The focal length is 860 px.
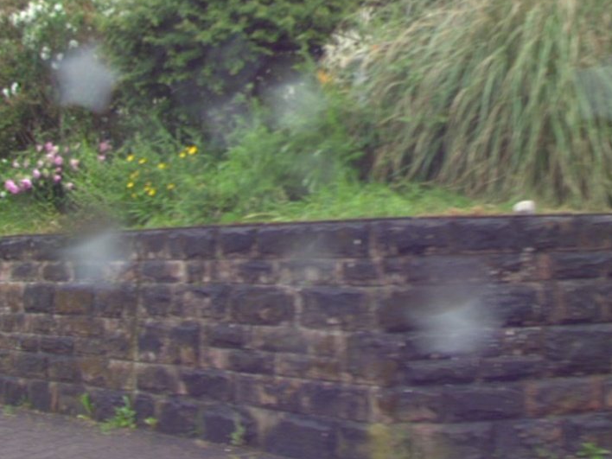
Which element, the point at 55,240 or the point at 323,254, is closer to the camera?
the point at 323,254

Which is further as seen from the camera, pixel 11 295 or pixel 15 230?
pixel 15 230

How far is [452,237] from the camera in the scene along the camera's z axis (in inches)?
202

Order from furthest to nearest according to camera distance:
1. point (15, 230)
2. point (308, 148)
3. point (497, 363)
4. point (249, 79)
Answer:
point (15, 230) → point (249, 79) → point (308, 148) → point (497, 363)

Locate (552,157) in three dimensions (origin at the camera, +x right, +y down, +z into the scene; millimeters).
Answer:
(1758, -496, 6146)

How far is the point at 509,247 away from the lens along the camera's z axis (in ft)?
17.2

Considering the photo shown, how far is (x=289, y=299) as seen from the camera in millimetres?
5499

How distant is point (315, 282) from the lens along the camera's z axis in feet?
17.7

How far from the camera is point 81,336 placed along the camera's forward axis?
676cm

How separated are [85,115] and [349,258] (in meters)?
5.06

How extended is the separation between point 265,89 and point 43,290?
2650 millimetres

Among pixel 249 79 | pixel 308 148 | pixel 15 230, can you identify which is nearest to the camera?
pixel 308 148

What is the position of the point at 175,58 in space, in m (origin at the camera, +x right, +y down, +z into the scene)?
(-1.15, -1.47, 7.65)

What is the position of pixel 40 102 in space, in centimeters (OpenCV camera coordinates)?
(-293, -136, 953)

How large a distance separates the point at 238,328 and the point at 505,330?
174 cm

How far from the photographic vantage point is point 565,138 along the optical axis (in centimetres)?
583

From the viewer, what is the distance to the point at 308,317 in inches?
211

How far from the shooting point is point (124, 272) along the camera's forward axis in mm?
6526

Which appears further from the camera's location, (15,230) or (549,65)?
(15,230)

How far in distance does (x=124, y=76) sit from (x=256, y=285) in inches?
126

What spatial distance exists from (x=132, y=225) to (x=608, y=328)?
4.16 metres

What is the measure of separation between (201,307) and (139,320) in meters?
0.65

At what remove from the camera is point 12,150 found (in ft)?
32.5
